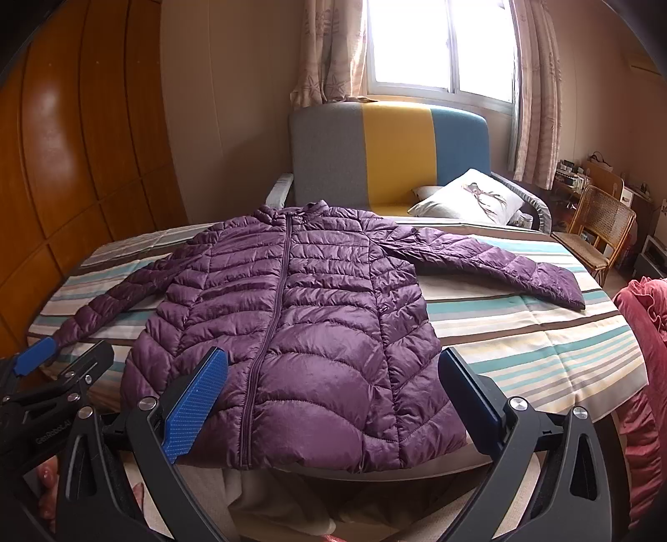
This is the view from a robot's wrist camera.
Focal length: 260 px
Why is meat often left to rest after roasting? Resting allows the juices to redistribute, so that the meat stays moist when it is carved.
Give the depth of point 502,349 relative to the camera. (in cm) Return JSON. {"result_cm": 30.0}
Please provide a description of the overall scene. A purple quilted jacket is spread out on a striped surface in a room with a bright window and patterned curtains. Behind it stands a seat with a gray, yellow and blue backrest, and a wooden panel curves along the left side. Black gripper arms with blue pads extend into the foreground.
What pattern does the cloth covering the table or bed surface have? The cloth has a pattern of stripes in colors such as cream, teal and brown.
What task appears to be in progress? Folding a jacket, most likely.
how much behind the point at 470,200 is point 337,200
(in cm) Return JSON. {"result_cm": 39.7}
